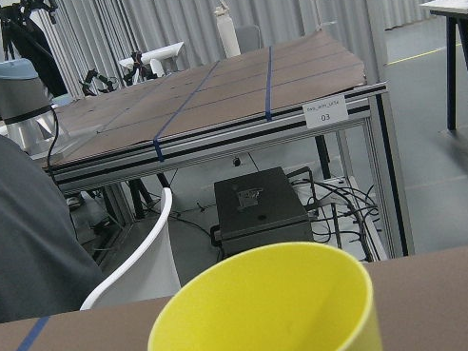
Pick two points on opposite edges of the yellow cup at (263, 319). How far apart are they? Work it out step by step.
True size ≈ 8.5 cm
Edges: (157, 319), (376, 319)
Size in the image = 376 - 157 = 219 px
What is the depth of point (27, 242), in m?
0.67
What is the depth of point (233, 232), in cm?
147.3
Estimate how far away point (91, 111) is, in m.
1.67
